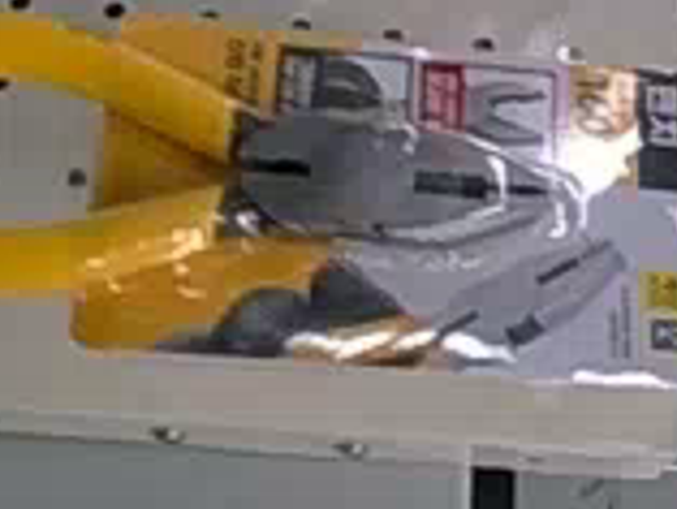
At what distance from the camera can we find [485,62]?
0.20 metres

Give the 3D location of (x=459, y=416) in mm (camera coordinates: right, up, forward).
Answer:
(33, -43, 251)

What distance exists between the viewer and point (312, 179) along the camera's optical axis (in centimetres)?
18.0

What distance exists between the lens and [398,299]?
0.18 m

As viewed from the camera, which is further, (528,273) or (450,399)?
(450,399)

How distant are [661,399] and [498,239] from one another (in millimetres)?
100

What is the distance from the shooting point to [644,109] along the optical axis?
19.7cm

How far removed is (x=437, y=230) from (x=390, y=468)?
111mm

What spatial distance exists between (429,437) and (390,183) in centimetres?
9.4

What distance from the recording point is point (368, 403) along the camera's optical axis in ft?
0.83

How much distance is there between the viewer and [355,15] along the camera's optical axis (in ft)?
0.97

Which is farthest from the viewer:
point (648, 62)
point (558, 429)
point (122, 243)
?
point (648, 62)

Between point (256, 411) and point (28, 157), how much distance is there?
3.93 inches

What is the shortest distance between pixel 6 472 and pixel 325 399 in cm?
9.1

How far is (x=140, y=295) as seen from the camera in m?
0.18

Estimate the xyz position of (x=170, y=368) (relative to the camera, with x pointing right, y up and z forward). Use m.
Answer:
(-0.044, -0.030, 0.255)

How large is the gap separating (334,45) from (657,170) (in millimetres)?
74

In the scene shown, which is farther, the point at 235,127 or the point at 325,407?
the point at 325,407

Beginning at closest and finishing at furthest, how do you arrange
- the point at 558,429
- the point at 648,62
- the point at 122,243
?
the point at 122,243 → the point at 558,429 → the point at 648,62

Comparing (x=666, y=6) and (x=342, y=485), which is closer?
(x=342, y=485)

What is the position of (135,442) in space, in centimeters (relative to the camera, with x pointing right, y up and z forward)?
(-5.6, -5.3, 27.1)

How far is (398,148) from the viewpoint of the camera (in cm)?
18.3

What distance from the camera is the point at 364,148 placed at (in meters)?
0.18
